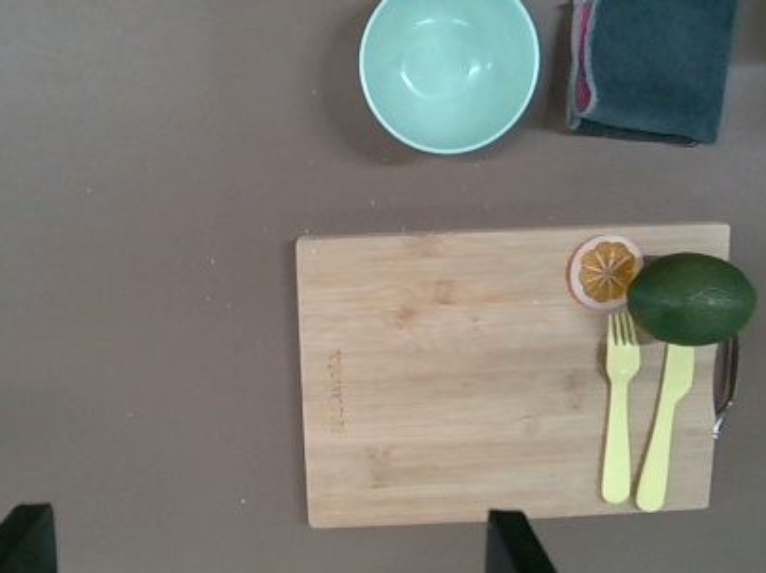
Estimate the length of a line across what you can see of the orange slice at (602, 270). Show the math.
Actual size ≈ 5.5 cm
Edges: (587, 304), (617, 237)
Size in pixels = √((617 − 587)² + (304 − 237)²) = 73 px
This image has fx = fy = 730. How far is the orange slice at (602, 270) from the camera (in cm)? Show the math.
Distance from the camera = focal length × actual size ÷ size in pixels = 730 × 5.5 ÷ 73 = 55.0 cm
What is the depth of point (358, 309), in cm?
55.7
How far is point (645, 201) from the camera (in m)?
0.557
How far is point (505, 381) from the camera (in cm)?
57.1
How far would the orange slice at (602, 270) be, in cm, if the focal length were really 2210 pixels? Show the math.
Distance from the camera = focal length × actual size ÷ size in pixels = 2210 × 5.5 ÷ 73 = 166.5 cm
